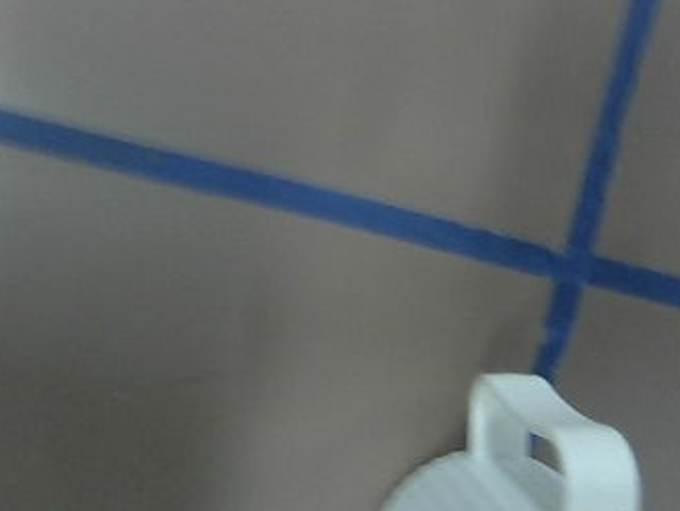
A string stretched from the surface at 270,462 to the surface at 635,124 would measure 16.1 centimetres.
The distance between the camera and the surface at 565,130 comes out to 31.2 centimetres.
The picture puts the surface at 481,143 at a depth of 30.7 centimetres.
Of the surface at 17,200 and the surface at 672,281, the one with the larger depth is the surface at 672,281.
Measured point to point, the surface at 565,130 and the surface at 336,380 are 10.9 centimetres apart.
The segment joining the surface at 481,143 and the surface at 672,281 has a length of 8.1 centimetres.
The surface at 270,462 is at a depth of 31.0 centimetres.
